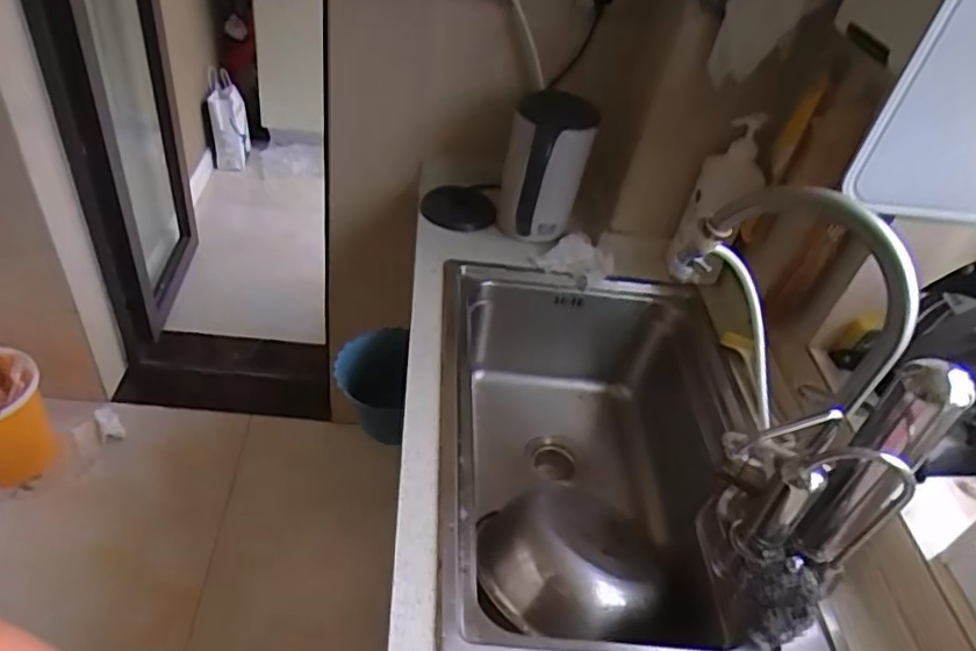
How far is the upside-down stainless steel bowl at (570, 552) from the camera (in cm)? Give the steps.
Endpoints: (477, 569), (662, 569)
Physical size: about 24.0 cm
Apparent size = 662 - 477 = 185 px
Focal length: about 670 px
Depth = focal length * physical size / apparent size = 670 * 24.0 / 185 = 86.9 cm
